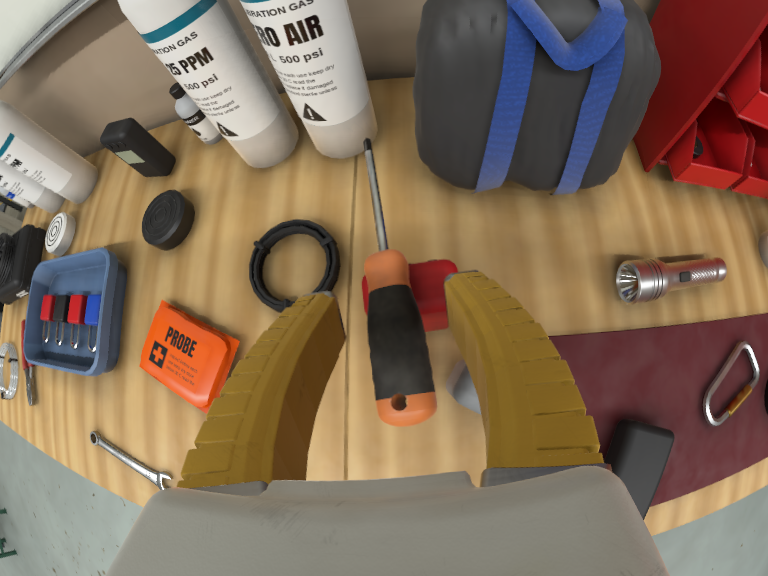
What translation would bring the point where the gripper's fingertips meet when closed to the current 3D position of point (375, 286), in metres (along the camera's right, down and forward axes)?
(-0.009, -0.012, 0.028)

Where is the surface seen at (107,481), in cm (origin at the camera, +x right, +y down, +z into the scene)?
(-39.3, 27.5, 32.4)

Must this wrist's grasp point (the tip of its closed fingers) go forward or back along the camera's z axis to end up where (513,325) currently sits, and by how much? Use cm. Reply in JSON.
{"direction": "back", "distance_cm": 6.2}

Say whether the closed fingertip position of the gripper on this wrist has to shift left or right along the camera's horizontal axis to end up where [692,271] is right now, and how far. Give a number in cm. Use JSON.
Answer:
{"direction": "right", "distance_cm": 32.5}

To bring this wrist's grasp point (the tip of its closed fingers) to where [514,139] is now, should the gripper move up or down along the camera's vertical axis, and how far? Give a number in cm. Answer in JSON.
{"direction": "up", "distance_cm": 12.9}

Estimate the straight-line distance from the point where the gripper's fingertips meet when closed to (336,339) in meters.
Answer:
0.031

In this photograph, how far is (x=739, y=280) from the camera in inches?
10.99

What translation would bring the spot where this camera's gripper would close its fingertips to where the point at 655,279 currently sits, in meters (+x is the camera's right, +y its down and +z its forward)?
(0.257, -0.020, 0.093)

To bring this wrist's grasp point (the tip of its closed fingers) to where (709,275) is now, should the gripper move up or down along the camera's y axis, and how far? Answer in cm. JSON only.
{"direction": "up", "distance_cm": 2.6}

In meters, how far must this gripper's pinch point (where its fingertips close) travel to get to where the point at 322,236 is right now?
0.213

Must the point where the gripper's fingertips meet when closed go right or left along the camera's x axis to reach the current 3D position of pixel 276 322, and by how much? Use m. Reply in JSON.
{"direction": "left", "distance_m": 0.049}

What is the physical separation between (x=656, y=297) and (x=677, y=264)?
0.052m

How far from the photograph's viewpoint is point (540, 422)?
0.211 feet

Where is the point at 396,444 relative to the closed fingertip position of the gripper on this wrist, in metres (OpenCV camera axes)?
(0.007, 0.135, 0.133)

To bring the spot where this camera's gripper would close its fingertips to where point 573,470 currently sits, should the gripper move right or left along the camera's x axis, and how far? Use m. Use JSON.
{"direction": "right", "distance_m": 0.025}

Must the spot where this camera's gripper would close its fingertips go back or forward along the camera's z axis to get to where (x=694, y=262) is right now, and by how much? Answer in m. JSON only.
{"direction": "forward", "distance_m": 0.103}

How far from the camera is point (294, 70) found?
0.801 ft

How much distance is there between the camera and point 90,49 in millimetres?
275

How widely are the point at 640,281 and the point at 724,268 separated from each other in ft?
0.509

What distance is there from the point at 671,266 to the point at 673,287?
0.072ft
